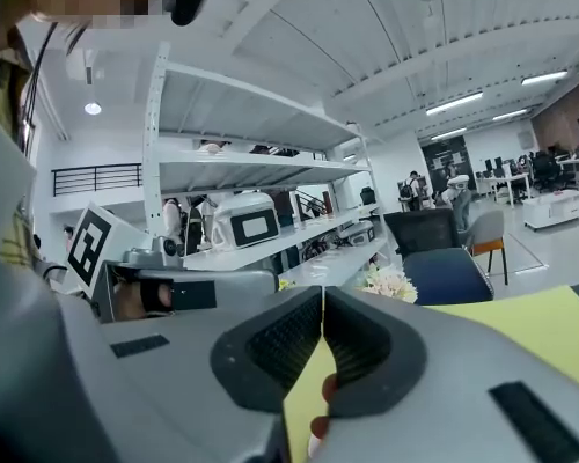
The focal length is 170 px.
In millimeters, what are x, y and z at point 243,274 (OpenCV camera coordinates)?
(-34, 33, 133)

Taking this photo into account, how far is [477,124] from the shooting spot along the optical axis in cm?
249.2

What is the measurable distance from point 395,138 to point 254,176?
5300mm

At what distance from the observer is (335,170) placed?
142.6cm

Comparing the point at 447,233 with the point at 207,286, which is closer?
the point at 207,286

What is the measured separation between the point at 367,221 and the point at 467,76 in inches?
138.86

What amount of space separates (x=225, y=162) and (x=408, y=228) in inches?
45.47

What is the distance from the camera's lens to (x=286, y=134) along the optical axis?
147.6 cm

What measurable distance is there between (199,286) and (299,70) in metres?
2.63

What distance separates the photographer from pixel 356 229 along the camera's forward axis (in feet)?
5.94

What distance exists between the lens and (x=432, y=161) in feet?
12.54

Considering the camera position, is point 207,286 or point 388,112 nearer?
point 207,286

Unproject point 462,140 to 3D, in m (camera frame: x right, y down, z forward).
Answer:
(4.843, -2.428, 2.987)

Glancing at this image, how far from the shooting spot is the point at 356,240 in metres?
1.77

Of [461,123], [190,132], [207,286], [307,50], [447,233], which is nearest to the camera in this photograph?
[207,286]

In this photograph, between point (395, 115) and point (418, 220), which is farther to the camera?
point (395, 115)

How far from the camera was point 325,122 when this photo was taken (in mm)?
1293

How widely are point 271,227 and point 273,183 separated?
74.3 centimetres

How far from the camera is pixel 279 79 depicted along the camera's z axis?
157.8cm

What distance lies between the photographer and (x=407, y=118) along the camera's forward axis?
320.7cm

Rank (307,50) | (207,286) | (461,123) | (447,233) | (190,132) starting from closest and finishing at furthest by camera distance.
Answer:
(207,286), (447,233), (190,132), (307,50), (461,123)

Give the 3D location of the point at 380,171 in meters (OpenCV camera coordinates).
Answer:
(2.908, -1.883, 4.872)

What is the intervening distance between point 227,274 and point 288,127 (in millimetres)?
1509
